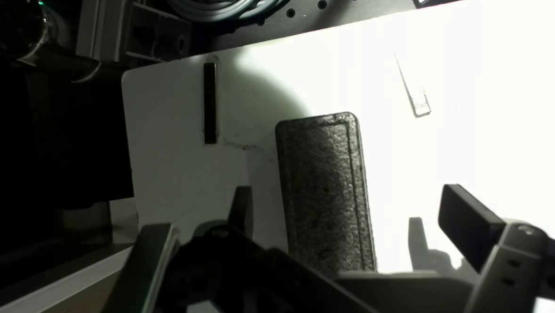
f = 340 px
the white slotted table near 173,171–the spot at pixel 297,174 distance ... 10cm
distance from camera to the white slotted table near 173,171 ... 26cm
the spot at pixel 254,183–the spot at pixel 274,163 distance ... 2cm
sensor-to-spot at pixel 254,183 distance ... 24cm
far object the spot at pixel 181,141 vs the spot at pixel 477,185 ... the spot at pixel 181,141
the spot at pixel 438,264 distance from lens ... 21cm
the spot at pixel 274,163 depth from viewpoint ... 24cm
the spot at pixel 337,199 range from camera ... 21cm
